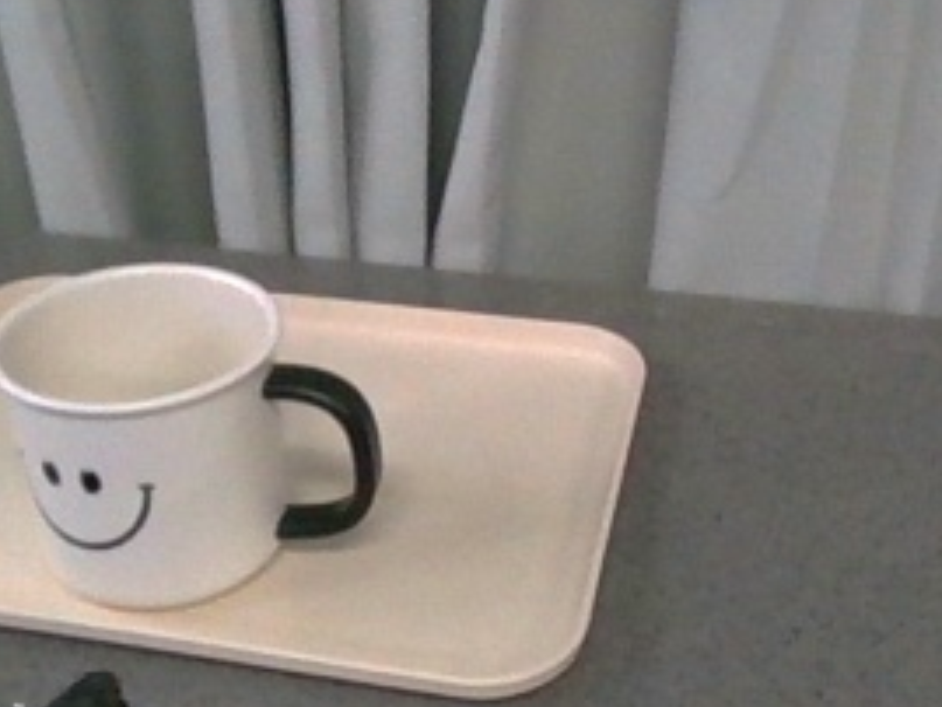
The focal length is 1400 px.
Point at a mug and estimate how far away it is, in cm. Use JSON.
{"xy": [187, 481], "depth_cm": 44.7}
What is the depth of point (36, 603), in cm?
48.1
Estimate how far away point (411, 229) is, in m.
0.688
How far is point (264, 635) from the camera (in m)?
0.467
